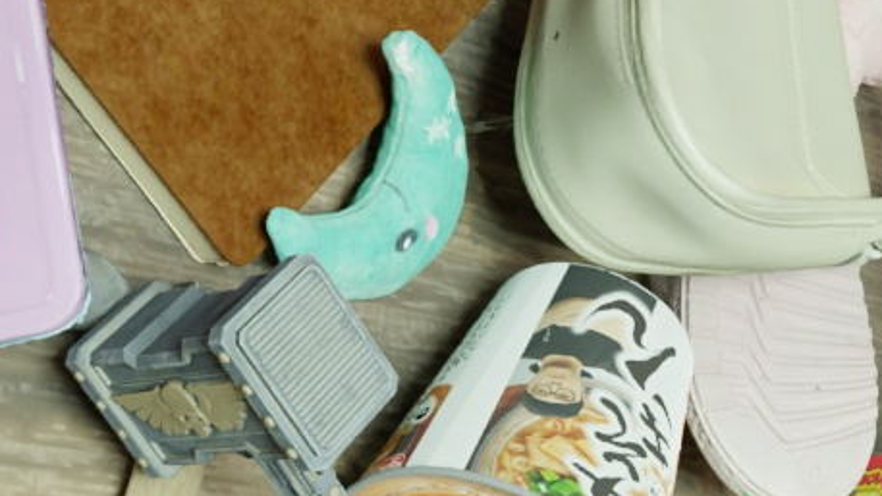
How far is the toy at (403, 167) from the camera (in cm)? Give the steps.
Opposite edges: (427, 42), (281, 261)
Actual span ≈ 10.2 cm
Apparent span = √((427 − 281)² + (261 − 42)²) = 263 px
Focal length ≈ 1770 px
Distance = focal length × actual span / apparent span = 1770 × 10.2 / 263 = 68.6 cm
